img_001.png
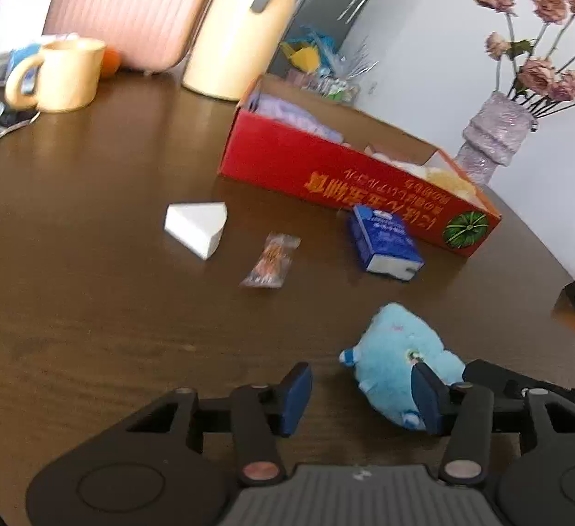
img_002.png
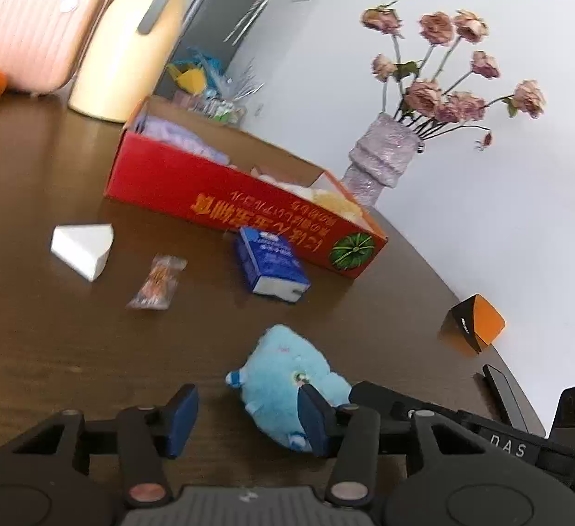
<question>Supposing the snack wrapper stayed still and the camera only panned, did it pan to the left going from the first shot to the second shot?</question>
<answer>no</answer>
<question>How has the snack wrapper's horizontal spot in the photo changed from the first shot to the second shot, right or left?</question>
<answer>left</answer>
